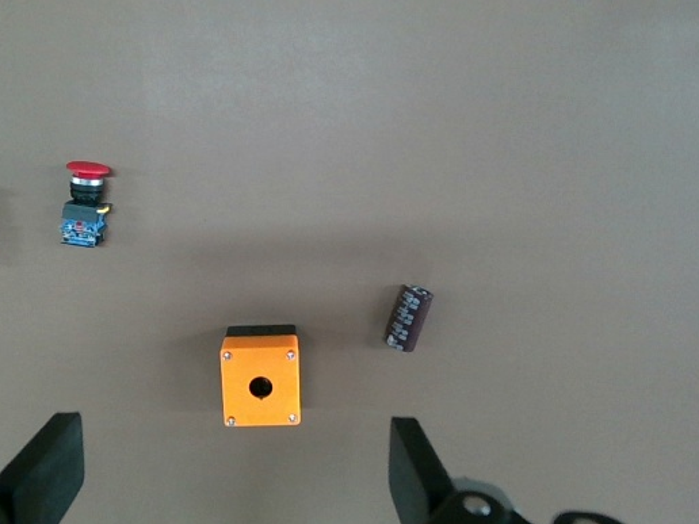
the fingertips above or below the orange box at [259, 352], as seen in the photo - Below.
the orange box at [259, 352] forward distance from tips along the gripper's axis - 12.3 inches.
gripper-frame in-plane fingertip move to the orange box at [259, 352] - 0.1 inches to the left, then 3.2 inches down.
